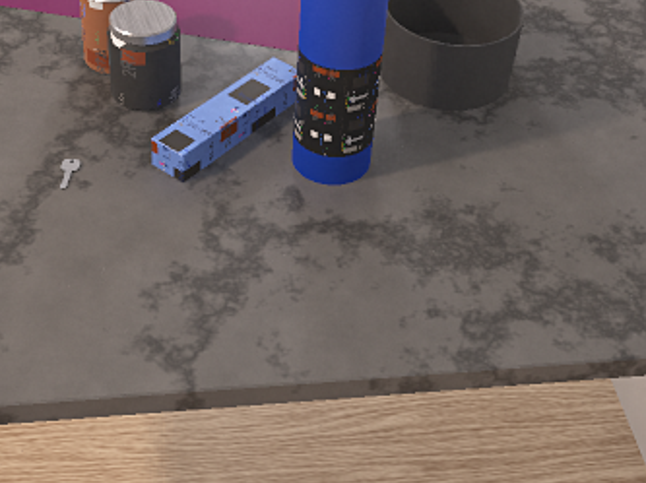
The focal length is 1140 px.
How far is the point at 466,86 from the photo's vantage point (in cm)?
133.1

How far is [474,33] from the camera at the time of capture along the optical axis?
1.455 meters

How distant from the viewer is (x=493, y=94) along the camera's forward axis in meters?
1.363

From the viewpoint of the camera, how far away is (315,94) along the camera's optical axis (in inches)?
46.05

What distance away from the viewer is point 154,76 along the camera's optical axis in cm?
128.2

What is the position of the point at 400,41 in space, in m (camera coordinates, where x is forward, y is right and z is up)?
(1.321, 0.091, 0.234)

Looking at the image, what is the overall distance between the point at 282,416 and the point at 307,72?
0.947m

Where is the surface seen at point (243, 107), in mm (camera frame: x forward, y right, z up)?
(1274, -89, 150)

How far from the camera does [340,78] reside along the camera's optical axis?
1147 millimetres

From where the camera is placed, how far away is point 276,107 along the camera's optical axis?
1.319m

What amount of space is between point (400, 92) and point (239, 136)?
0.701 feet

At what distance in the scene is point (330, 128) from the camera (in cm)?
119.3
